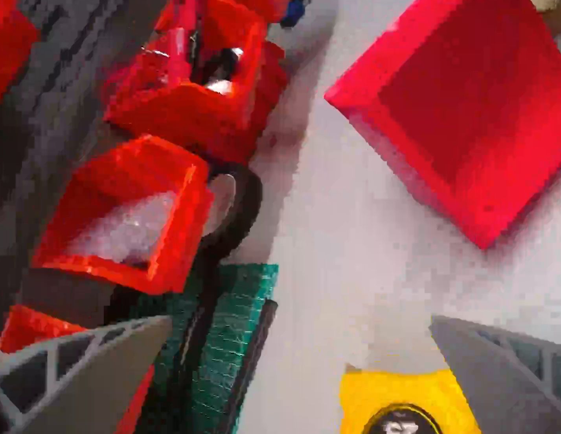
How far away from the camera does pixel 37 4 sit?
36.8cm

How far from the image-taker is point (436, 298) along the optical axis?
0.756ft

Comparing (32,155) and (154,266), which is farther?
(32,155)

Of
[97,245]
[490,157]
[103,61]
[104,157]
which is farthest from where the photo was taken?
[103,61]

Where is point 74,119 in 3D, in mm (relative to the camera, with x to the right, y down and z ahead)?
(-222, -105, 399)

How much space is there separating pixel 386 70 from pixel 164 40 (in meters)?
0.295

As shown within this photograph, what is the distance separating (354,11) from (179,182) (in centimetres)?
32.3

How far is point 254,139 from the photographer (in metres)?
0.466

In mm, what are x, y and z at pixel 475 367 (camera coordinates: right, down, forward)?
(45, 35, 83)

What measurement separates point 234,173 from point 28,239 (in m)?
0.219

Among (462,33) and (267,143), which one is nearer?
(462,33)

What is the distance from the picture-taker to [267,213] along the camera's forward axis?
1.285 ft

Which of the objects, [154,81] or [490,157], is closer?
[490,157]

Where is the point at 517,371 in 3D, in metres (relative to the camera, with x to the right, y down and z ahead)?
(0.046, 0.030, 0.068)

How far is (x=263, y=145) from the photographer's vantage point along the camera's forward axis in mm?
456

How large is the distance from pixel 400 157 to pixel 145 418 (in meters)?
0.354

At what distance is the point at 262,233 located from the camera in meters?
0.381

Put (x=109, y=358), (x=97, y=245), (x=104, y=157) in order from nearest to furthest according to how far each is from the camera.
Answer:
(x=109, y=358) → (x=97, y=245) → (x=104, y=157)

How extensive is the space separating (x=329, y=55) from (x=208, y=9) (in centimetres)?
17.2

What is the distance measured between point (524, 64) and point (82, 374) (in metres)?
0.254

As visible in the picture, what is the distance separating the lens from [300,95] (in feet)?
1.479

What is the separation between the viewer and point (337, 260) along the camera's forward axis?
300 millimetres

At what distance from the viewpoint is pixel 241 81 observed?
12.46 inches
